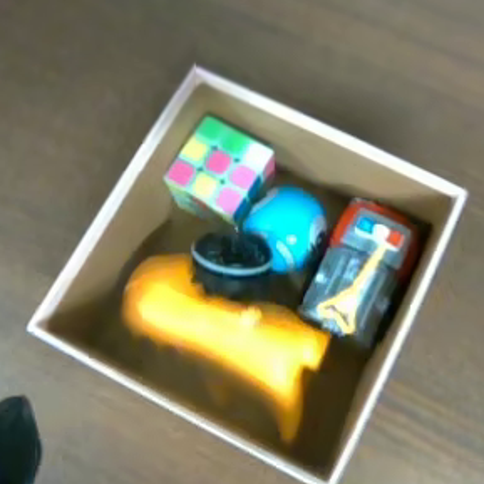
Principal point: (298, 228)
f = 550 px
(1) What is the position of the blue ball in m, measured from the camera along the axes x right, y down, z forward?
Solution: (-0.006, -0.001, 0.367)
(2) Could you estimate the x, y, z coordinates of the red-orange packet relative to the camera? I'd like them in m, and the axes are x right, y down, z forward.
Solution: (-0.049, 0.062, 0.339)
